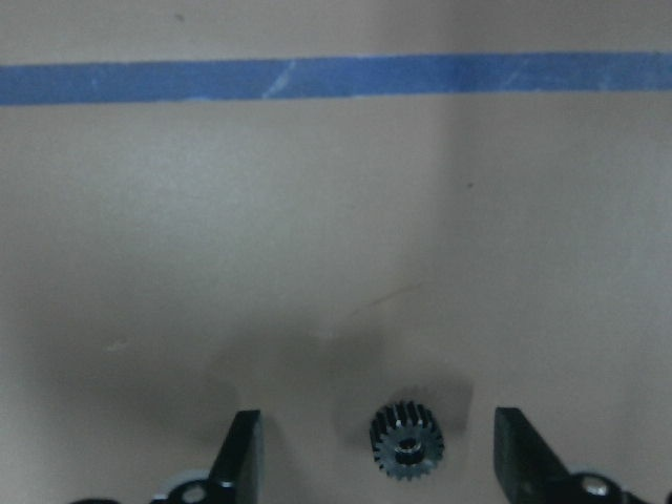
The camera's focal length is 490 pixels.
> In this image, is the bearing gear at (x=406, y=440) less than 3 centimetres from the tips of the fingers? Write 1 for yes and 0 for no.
1
